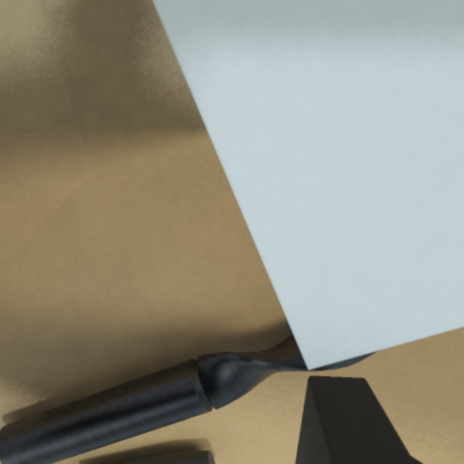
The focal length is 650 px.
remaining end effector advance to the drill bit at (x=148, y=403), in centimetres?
1.2cm
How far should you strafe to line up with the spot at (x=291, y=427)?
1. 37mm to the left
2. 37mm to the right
2
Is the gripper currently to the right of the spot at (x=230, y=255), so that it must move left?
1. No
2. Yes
1
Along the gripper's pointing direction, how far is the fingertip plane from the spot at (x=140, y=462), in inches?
0.8in
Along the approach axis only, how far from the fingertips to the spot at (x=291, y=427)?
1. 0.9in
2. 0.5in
1
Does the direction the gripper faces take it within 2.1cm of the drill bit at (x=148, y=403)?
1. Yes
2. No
1
